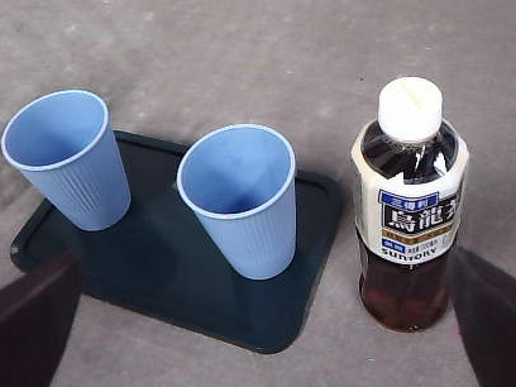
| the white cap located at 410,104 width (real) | 2.9 centimetres |
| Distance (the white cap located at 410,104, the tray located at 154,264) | 28.0 centimetres |
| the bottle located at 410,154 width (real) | 5.7 centimetres |
